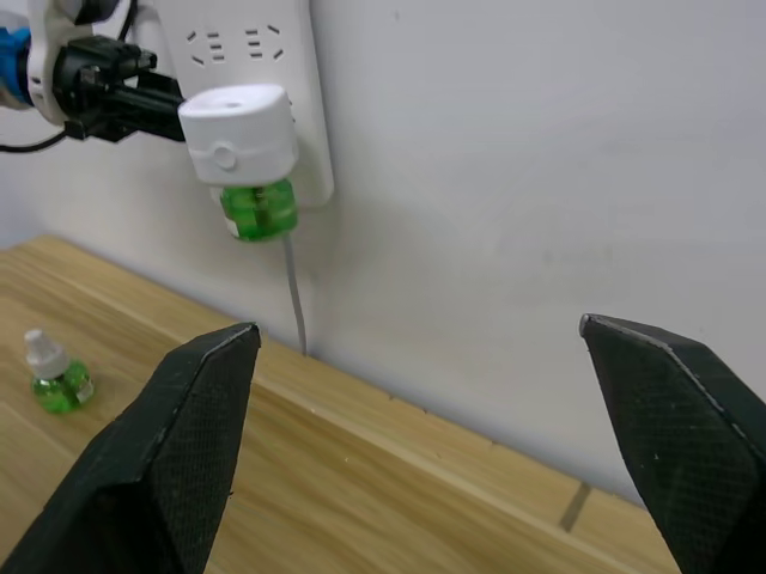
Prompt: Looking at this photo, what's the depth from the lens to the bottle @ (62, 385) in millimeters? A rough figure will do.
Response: Roughly 406 mm

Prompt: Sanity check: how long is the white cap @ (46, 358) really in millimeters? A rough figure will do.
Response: Roughly 45 mm

